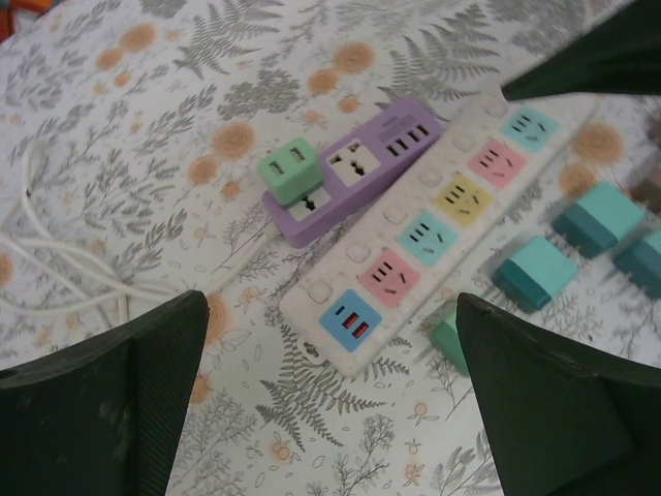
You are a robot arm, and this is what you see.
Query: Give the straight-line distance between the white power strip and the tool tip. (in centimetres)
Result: Approximately 17.8 centimetres.
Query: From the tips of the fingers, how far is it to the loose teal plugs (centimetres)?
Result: The gap is 20.6 centimetres.
